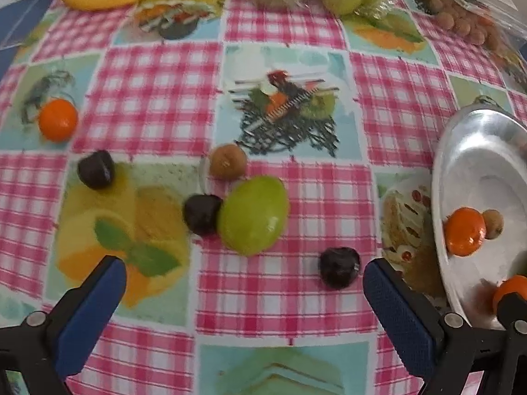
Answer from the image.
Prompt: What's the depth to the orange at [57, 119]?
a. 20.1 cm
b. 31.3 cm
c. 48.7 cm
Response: a. 20.1 cm

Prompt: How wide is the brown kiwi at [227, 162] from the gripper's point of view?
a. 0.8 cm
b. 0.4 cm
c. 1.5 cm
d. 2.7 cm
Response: d. 2.7 cm

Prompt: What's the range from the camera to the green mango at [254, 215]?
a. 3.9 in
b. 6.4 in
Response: b. 6.4 in

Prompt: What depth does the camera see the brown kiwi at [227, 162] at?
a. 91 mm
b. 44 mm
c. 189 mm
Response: c. 189 mm

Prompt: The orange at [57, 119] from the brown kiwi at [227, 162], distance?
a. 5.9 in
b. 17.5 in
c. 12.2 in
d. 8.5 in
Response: a. 5.9 in

